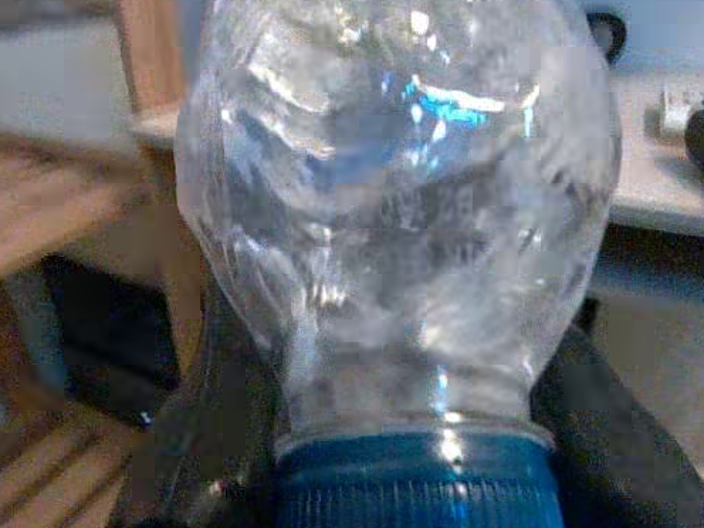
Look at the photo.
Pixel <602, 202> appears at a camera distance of 7.2 cm.
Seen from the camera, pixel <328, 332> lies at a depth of 6.5 cm.
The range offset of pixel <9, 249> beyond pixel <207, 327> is 40.2 cm.
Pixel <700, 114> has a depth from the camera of 38.5 cm.
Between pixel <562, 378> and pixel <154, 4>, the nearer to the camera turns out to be pixel <562, 378>.
